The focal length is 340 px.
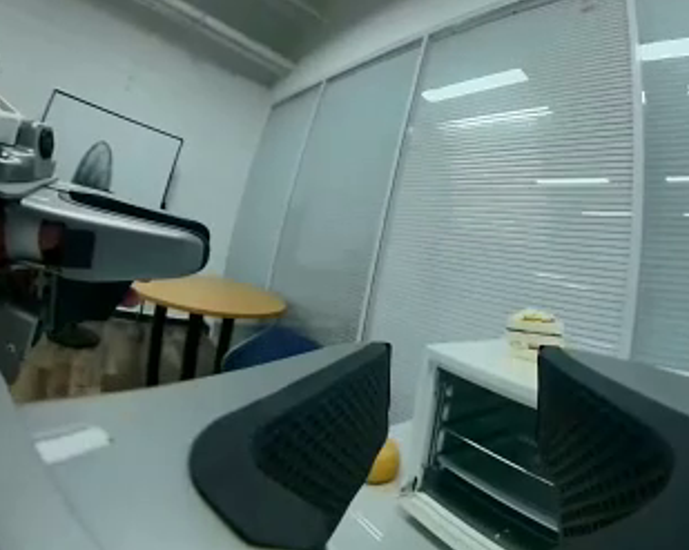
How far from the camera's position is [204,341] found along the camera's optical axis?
3074 millimetres

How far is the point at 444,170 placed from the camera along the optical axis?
128.1 centimetres

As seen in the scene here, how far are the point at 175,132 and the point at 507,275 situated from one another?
2993 mm

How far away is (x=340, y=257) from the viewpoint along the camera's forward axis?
5.830 ft

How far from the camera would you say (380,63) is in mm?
1805

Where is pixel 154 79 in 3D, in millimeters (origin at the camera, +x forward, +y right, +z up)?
(2660, -1792, 1570)

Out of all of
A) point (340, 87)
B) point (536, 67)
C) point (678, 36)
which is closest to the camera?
point (678, 36)

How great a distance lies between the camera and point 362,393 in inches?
3.80

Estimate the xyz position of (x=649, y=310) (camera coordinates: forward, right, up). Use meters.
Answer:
(0.659, 0.769, -0.146)

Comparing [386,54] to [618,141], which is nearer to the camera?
[618,141]

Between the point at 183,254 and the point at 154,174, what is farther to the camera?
the point at 154,174

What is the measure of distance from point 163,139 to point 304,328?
80.37 inches

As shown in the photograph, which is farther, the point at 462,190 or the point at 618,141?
the point at 462,190

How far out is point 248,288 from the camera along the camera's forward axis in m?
2.262

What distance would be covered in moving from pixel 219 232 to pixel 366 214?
1949 mm

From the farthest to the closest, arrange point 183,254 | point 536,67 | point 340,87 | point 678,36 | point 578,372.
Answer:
1. point 340,87
2. point 536,67
3. point 678,36
4. point 183,254
5. point 578,372

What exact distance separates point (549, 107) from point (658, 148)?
42.0 centimetres

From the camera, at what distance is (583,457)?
2.70 inches

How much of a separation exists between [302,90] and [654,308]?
284.5 centimetres

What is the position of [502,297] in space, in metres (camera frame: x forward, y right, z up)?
(1.027, 0.502, -0.091)

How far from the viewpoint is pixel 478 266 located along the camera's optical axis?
1115 millimetres

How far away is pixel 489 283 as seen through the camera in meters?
1.074

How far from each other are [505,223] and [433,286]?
0.373 m
